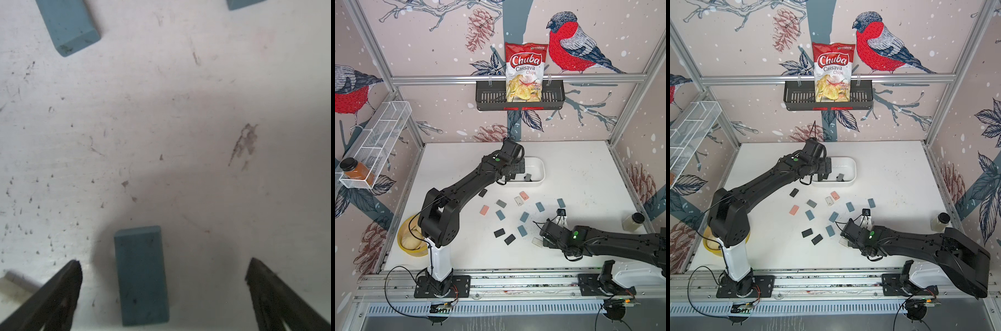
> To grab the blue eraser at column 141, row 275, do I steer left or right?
left
